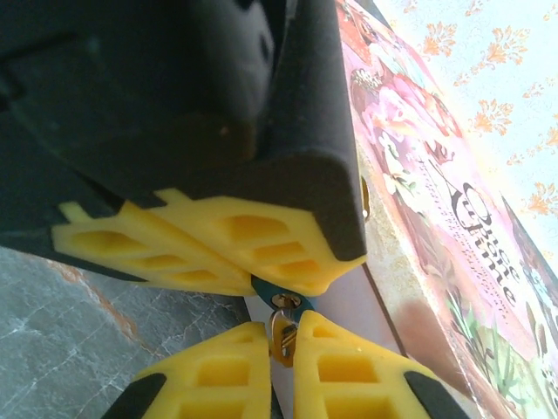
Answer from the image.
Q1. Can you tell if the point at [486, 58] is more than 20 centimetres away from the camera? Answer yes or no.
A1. Yes

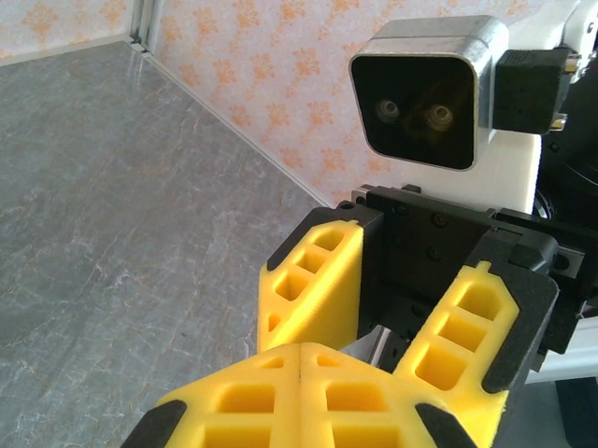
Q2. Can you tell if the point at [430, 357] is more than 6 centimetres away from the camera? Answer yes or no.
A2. Yes

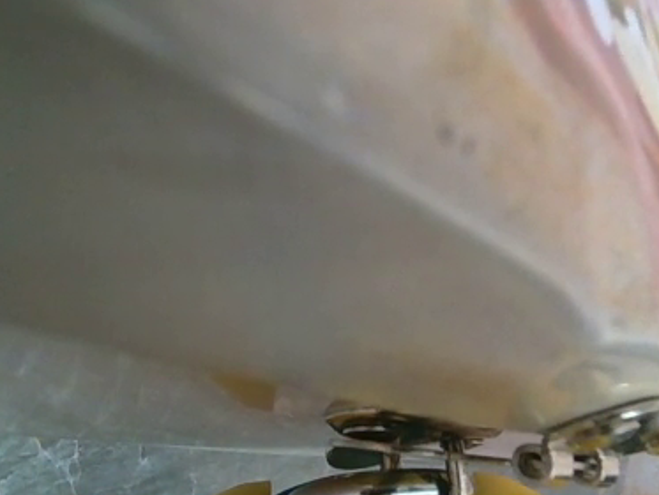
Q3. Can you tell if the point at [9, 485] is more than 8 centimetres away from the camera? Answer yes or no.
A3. Yes

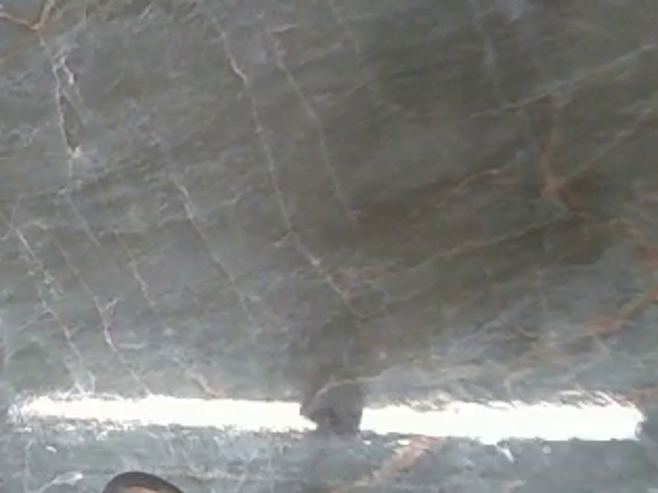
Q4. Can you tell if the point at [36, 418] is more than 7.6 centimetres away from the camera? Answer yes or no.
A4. Yes

